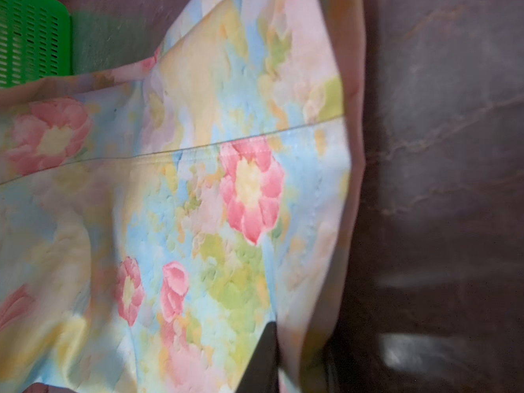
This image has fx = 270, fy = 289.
How far ahead, along the approach direction, is the cloth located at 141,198 from the gripper fingers? Round it.
Answer: 0.09 m
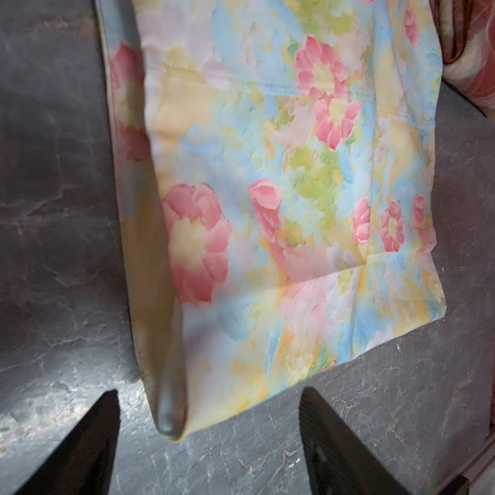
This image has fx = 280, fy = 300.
How far ahead, along the approach direction, is the floral cloth located at 274,186 from the gripper fingers? Round it.
Answer: 0.10 m
